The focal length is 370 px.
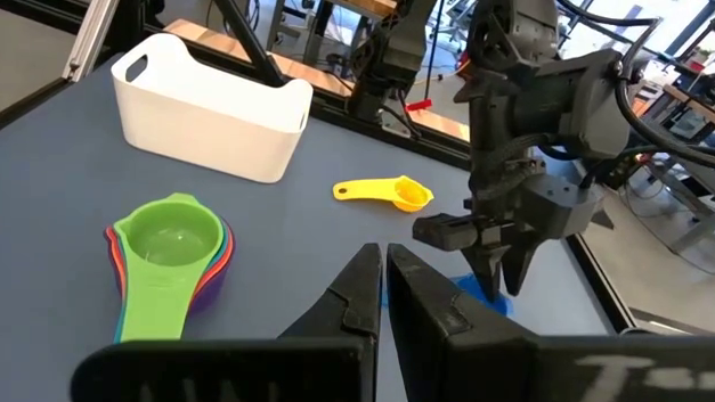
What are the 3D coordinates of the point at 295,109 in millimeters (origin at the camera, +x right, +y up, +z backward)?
(-78, 115, -471)

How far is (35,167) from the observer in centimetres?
33.4

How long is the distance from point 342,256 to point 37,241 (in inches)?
10.18

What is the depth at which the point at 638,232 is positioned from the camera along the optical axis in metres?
2.811

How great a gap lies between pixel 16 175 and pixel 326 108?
1.277 ft

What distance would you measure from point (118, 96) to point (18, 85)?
0.136 meters

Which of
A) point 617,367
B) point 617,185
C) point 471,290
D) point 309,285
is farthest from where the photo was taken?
point 617,185

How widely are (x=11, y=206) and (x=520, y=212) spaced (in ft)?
1.373

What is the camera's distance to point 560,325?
0.434 metres

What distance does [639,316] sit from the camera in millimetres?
2018

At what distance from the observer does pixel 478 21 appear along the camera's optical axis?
1.069 ft

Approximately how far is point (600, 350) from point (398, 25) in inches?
20.53

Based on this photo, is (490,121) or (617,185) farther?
(617,185)

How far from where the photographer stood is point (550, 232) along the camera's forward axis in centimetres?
28.6

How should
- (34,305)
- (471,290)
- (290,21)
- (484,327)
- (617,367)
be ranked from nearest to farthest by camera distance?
(617,367), (484,327), (34,305), (471,290), (290,21)

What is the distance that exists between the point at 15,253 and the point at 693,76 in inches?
179.10

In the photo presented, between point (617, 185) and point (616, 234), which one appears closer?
point (616, 234)

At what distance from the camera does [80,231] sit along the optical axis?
1.002 ft

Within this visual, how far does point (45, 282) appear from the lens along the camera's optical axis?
0.267m

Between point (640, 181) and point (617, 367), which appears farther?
point (640, 181)

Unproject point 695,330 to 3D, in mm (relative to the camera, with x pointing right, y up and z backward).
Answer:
(1911, -736, -2102)

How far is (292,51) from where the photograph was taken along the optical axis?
2.499 m

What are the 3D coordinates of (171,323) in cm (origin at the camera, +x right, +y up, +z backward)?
(-11.0, -7.3, -21.8)
